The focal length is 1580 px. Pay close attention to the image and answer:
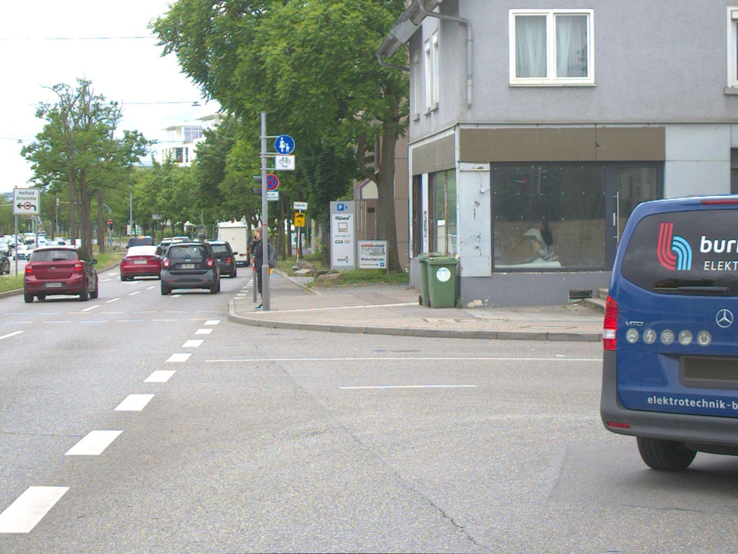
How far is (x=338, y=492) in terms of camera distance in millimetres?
9716

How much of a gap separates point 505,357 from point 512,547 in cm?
1311

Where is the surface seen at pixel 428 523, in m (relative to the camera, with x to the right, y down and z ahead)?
(0.33, 1.34, 8.69)

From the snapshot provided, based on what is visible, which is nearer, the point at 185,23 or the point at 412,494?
the point at 412,494

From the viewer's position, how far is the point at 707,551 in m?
8.08

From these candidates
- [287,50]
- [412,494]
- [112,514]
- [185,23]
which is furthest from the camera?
[185,23]

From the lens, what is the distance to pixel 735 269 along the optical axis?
31.0ft

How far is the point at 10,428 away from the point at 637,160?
20564 millimetres

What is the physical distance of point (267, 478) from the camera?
10.3 metres

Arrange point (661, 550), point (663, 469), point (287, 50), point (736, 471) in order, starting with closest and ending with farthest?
point (661, 550) < point (663, 469) < point (736, 471) < point (287, 50)

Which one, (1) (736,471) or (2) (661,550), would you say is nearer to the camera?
(2) (661,550)

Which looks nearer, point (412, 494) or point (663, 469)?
point (412, 494)

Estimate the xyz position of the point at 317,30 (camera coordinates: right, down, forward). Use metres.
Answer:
(-1.49, -7.02, 45.36)

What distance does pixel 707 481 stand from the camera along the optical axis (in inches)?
418

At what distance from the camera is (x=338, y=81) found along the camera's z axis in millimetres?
45926

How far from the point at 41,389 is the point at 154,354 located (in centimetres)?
537

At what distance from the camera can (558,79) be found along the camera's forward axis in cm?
3120

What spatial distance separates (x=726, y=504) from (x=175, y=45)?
42.9m

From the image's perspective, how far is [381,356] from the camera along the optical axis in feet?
69.5

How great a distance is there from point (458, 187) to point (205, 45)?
17.8 meters

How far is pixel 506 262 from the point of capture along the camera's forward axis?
31312mm

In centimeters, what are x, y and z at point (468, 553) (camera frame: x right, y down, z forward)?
(50, 139, 800)

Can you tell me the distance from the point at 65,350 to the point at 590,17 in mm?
13914
